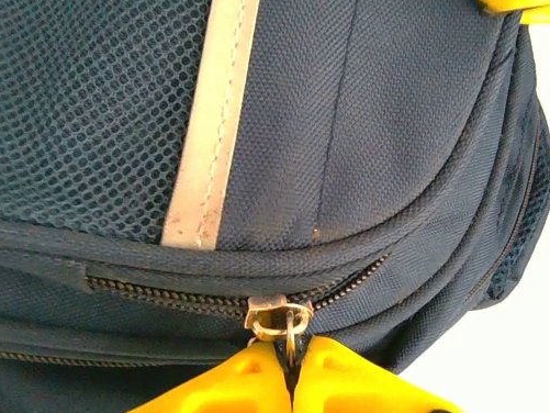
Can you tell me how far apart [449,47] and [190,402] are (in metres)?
0.088

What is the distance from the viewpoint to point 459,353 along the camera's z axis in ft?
0.703

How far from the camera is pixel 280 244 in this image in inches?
3.24

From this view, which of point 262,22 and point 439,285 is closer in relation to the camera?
point 262,22

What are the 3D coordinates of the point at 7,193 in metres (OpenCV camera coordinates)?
(-0.047, -0.002, 0.077)

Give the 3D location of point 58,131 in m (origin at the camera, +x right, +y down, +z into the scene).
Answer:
(-0.039, -0.013, 0.078)

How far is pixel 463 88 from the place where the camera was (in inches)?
3.74

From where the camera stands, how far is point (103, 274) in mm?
79

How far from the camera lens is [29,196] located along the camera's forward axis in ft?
0.252

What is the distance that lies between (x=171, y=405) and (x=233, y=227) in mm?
31

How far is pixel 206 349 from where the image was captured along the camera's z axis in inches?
3.98

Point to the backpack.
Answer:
[78,87]

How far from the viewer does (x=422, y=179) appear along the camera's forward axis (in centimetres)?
9.2

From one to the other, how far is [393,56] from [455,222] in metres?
0.052

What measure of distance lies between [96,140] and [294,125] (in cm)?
3.6

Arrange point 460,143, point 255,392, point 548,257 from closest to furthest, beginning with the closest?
point 255,392 → point 460,143 → point 548,257

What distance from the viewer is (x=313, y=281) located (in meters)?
0.085

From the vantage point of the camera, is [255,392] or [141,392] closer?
[255,392]
